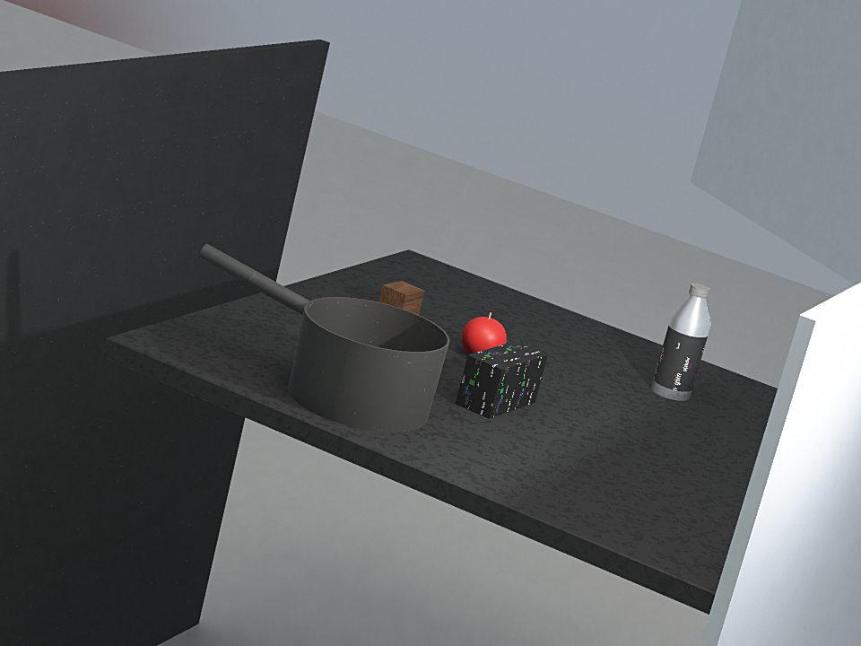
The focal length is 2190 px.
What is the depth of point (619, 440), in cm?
307.2
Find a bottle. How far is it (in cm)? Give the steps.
Position in the image: (683, 346)
Opposite edges: (669, 397), (701, 284)
Span in pixels = sqrt((701 - 669)^2 + (397 - 284)^2) = 117 px
Actual span: about 17.9 cm
Depth = focal length * actual span / span in pixels = 2190 * 17.9 / 117 = 335.1 cm
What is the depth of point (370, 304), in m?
3.02
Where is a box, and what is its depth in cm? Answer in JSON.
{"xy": [500, 379], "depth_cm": 301.1}
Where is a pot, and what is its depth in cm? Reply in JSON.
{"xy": [352, 367], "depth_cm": 284.6}
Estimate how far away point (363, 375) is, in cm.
284.7
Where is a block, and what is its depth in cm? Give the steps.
Position in the image: (402, 296)
Opposite edges: (382, 288), (421, 301)
Span in pixels = sqrt((421 - 382)^2 + (301 - 288)^2) = 41 px
Actual span: about 6.5 cm
Depth = focal length * actual span / span in pixels = 2190 * 6.5 / 41 = 347.2 cm
